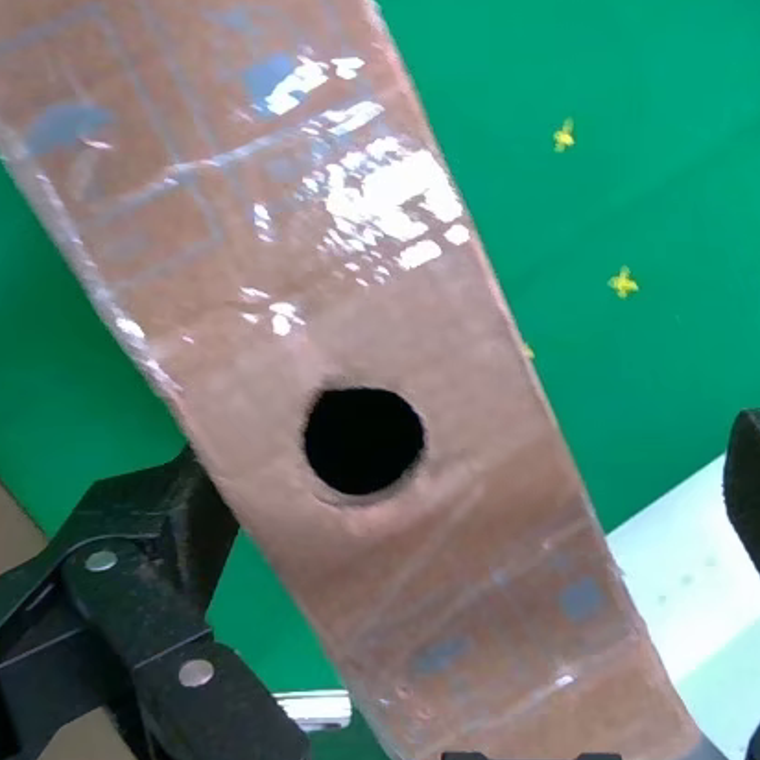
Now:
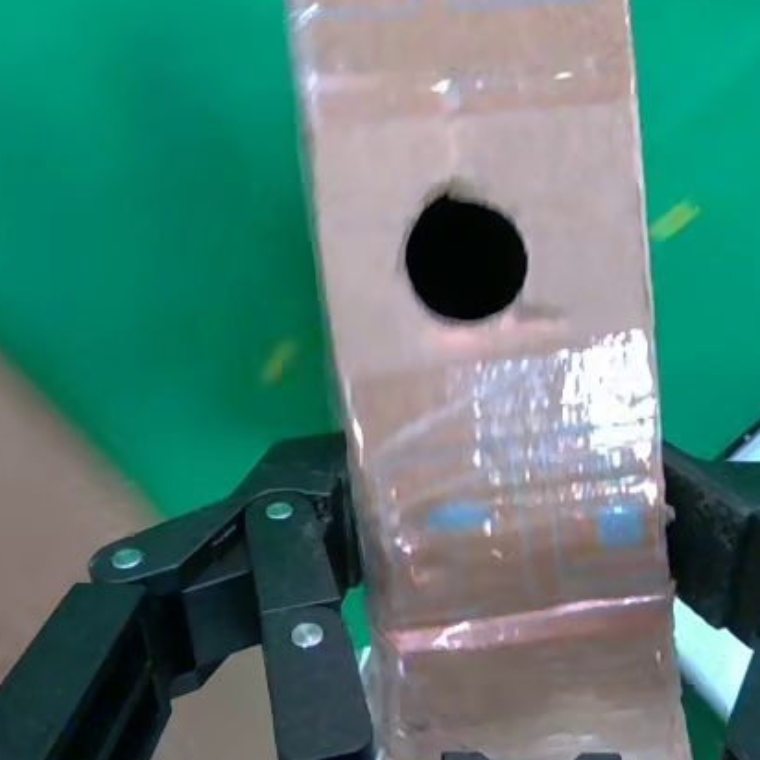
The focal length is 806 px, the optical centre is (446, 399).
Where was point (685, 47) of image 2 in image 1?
out of view
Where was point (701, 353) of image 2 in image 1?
[718, 365]
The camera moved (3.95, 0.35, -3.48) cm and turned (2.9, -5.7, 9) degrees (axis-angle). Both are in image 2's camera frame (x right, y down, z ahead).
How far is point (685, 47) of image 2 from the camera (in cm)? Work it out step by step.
Same point in image 1: out of view, so can't triangulate
Depth ≈ 39.3 cm
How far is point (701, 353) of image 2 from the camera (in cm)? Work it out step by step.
Same point in image 1: (718, 365)
Lens distortion: small
Corrected for the turn = (718, 365) rotated by (-2.9, 5.7, -9) degrees = (804, 355)
Disparity in x = 804 - 701 = 103 px
Pixels from centre = 804 - 446 = 358 px
Depth = (focal length * move right - pixels from centre * move ahead) / disparity = (806 * 3.95 - 358 * (-3.48)) / 103 = (3183.7 - (-1245.84)) / 103 = 4429.54 / 103 = 43.0 cm
